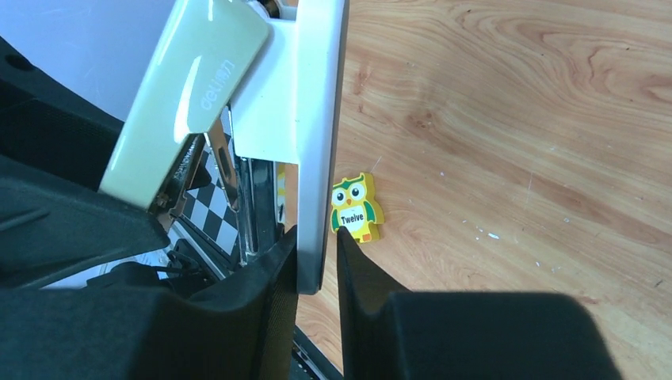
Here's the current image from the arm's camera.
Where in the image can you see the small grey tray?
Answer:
I can't answer that: there isn't a small grey tray in the photo.
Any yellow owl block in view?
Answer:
Yep.
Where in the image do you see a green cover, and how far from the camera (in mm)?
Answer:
(x=190, y=95), 94 millimeters
